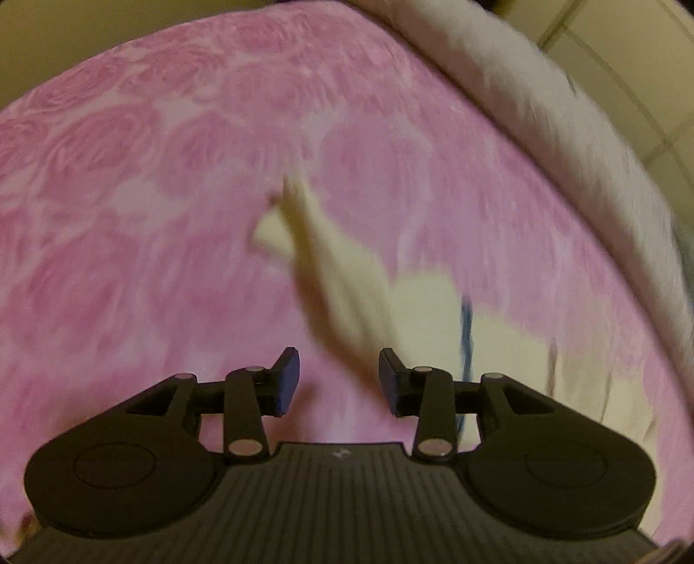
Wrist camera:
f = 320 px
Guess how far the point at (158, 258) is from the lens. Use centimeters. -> 20.0 centimeters
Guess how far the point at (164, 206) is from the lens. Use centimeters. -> 21.5 centimeters
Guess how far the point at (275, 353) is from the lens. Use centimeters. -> 20.9 centimeters
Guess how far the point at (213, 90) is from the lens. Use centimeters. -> 27.4 centimeters
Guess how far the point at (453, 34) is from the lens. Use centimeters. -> 37.6 centimeters
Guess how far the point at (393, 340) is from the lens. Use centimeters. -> 24.2 centimeters
